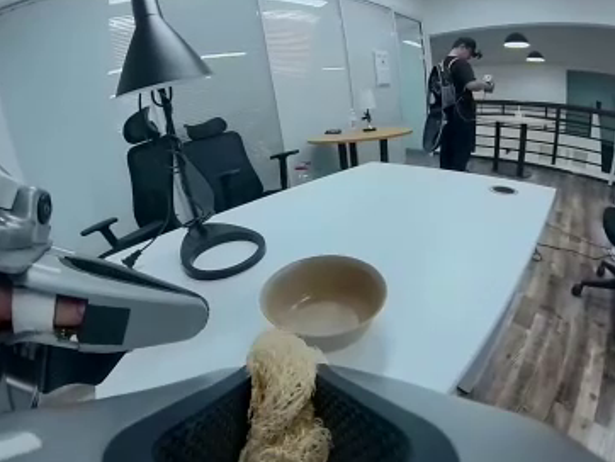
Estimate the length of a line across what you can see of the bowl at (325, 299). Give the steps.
Real size ≈ 10.6 cm
Opposite edges: (276, 272), (370, 319)
Apparent size = sqrt((370 - 276)^2 + (319 - 272)^2) = 105 px
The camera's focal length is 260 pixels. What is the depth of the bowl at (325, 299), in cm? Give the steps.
Depth = focal length * real size / apparent size = 260 * 10.6 / 105 = 26.2 cm
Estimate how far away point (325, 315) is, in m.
0.258
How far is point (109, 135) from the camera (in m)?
1.531
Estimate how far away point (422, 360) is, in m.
0.193
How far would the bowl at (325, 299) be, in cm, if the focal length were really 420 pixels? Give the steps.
Depth = focal length * real size / apparent size = 420 * 10.6 / 105 = 42.4 cm
